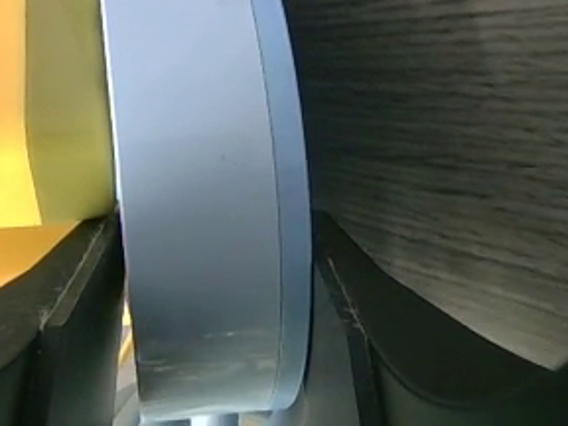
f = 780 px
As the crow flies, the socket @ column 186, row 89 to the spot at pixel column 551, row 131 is 6cm.
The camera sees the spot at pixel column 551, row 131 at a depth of 12cm.
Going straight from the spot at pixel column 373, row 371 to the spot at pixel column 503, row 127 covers 6cm.
